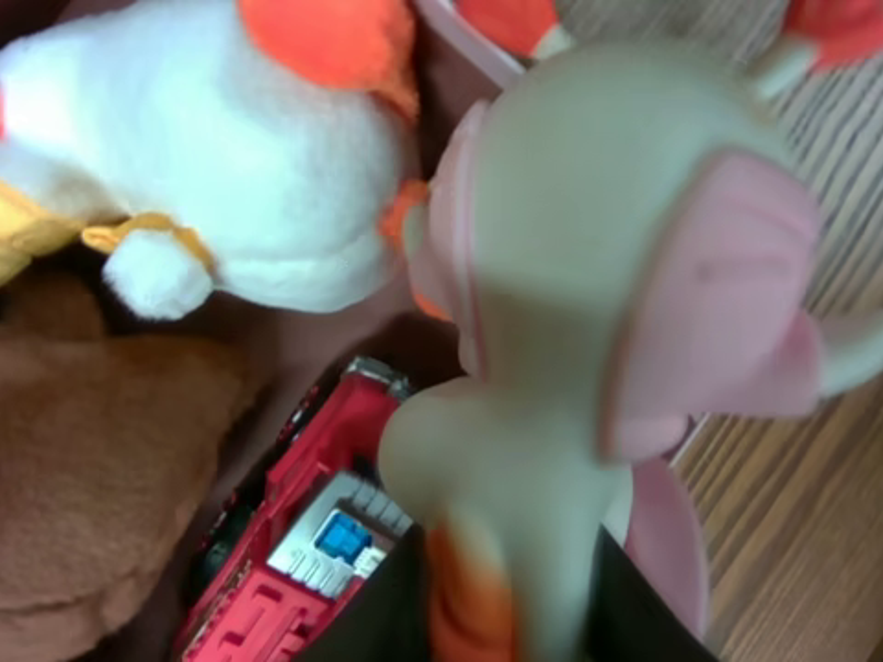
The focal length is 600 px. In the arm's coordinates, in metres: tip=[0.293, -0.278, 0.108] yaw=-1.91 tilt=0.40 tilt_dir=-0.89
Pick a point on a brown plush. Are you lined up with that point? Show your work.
Brown plush: pixel (80, 420)
Where the gripper would land: (506, 543)
Offset right in the picture ≈ -0.083 m
Offset up in the picture ≈ 0.010 m
Picture right, in the arm's axes = (cos(yaw), sin(yaw)) = (cos(-1.91), sin(-1.91)) = (-0.333, -0.943)
Picture up, in the arm's axes = (-sin(yaw), cos(yaw)) = (0.943, -0.333)
Move = offset right · picture right + offset up · picture up = -0.083 · (-0.333, -0.943) + 0.010 · (0.943, -0.333) = (0.037, 0.075) m
Goal = tip + move = (0.293, -0.278) + (0.037, 0.075) = (0.330, -0.203) m
Distance to move = √(0.037² + 0.075²) = 0.084 m
Lined up (within 0.02 m)? 0.084 ≥ 0.02, so no
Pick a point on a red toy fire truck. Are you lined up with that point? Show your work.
Red toy fire truck: pixel (309, 526)
Where the gripper would land: (506, 543)
Offset right in the picture ≈ -0.038 m
Offset up in the picture ≈ -0.025 m (measured parallel to the ground, though from here the point appears above the landing spot)
Picture right, in the arm's axes = (cos(yaw), sin(yaw)) = (cos(-1.91), sin(-1.91)) = (-0.333, -0.943)
Picture up, in the arm's axes = (-sin(yaw), cos(yaw)) = (0.943, -0.333)
Move = offset right · picture right + offset up · picture up = -0.038 · (-0.333, -0.943) + (-0.025) · (0.943, -0.333) = (-0.011, 0.044) m
Goal = tip + move = (0.293, -0.278) + (-0.011, 0.044) = (0.282, -0.234) m
Distance to move = √((-0.011)² + 0.044²) = 0.045 m
Lined up (within 0.02 m)? 0.045 ≥ 0.02, so no
